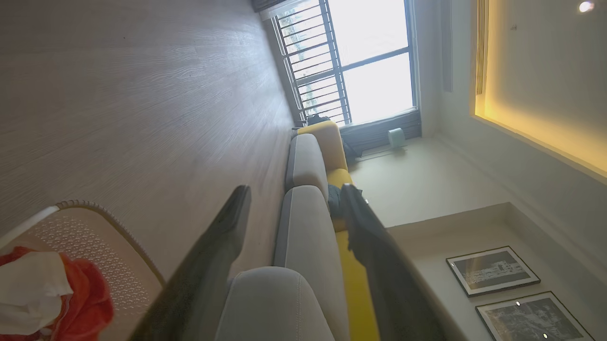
> Tell me the distance from the viewpoint to point (352, 124).
(1) 373 cm (2) 205 cm (3) 680 cm (4) 112 cm
(1) 373 cm
> What's the distance from my viewpoint to point (138, 282)?
(1) 43 cm (2) 25 cm
(1) 43 cm
> Of point (508, 225) and point (79, 91), which one is farther from the camera?
(1) point (508, 225) (2) point (79, 91)
(1) point (508, 225)
> Taking depth into account, what's the distance between point (554, 170) and point (138, 282)?
(1) 289 cm (2) 494 cm (3) 847 cm
(1) 289 cm
> Camera-to-point (290, 104) range?
(1) 222 cm (2) 142 cm (3) 345 cm
(3) 345 cm
